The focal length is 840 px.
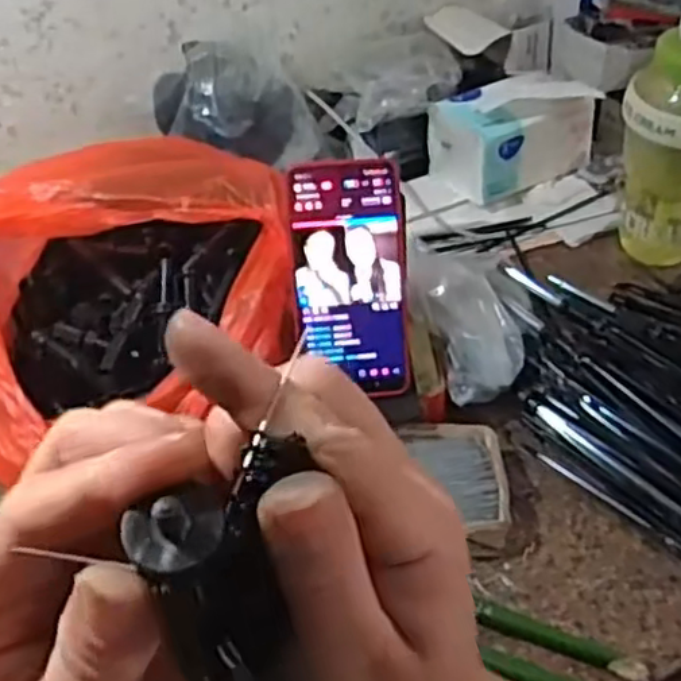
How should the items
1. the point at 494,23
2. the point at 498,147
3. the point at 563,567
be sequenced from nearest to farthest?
1. the point at 563,567
2. the point at 498,147
3. the point at 494,23

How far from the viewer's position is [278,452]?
0.180 metres

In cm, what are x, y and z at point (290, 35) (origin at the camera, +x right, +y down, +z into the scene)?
(-5.3, -32.9, 88.5)

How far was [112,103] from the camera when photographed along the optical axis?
2.767ft

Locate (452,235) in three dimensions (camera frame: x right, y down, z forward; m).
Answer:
(0.112, -0.106, 0.829)

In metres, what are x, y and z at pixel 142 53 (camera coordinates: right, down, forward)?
(-0.197, -0.287, 0.823)

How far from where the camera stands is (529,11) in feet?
3.058

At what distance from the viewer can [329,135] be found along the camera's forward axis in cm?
87.4

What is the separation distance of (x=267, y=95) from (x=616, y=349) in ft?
1.273

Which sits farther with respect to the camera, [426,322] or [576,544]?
[426,322]

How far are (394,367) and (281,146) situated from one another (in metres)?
0.296

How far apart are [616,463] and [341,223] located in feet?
0.856

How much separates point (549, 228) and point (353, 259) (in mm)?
327

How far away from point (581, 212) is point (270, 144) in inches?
12.62

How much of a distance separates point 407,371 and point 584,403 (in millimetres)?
134

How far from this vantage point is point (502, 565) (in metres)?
0.573

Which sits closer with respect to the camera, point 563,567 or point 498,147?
point 563,567

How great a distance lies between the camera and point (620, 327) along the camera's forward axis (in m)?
0.648

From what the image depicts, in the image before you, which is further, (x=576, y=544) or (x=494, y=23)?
(x=494, y=23)

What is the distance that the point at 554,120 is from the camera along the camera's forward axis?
0.808 metres

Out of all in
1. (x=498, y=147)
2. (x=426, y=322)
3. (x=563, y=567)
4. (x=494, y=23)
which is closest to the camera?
(x=563, y=567)

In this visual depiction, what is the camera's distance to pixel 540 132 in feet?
2.643

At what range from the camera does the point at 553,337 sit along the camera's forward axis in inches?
25.95
